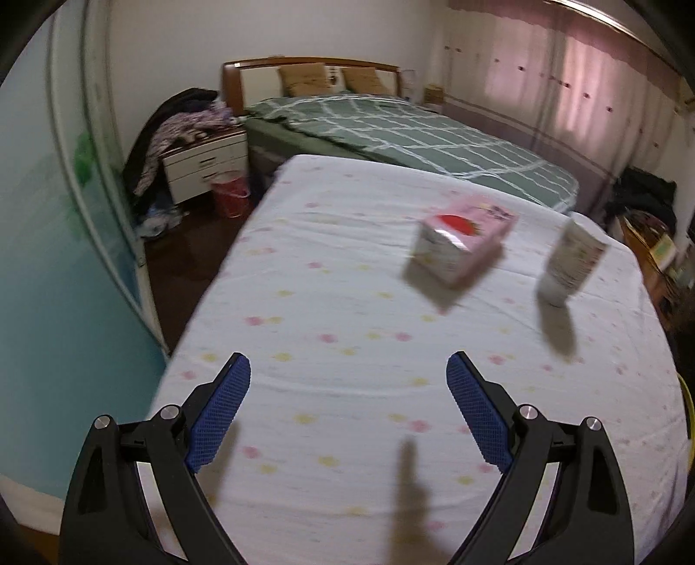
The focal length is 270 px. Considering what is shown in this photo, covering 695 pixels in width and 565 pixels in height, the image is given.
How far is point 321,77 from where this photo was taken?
172.3cm

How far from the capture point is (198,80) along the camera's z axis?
1.290 metres

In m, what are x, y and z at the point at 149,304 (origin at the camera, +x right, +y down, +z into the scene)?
(-0.945, 0.087, 1.037)

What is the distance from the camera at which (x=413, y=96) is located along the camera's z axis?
263.9 centimetres

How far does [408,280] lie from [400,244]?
44 millimetres

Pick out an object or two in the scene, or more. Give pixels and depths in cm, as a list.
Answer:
- pink carton (462, 237): 18.3 cm
- paper cup (569, 264): 17.4 cm
- white tablecloth (348, 305): 18.1 cm

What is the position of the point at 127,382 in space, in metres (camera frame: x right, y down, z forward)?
(-0.536, 0.236, 0.463)

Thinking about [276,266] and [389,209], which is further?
[389,209]

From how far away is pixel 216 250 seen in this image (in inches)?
54.03

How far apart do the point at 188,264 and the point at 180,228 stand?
0.400 metres

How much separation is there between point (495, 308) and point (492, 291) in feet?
0.062

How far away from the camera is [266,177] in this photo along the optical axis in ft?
5.086

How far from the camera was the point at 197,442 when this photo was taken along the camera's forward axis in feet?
0.198

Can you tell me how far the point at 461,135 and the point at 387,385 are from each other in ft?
6.312

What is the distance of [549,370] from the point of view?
0.147 meters

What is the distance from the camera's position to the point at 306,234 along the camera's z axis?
9.09 inches

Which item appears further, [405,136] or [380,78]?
[380,78]
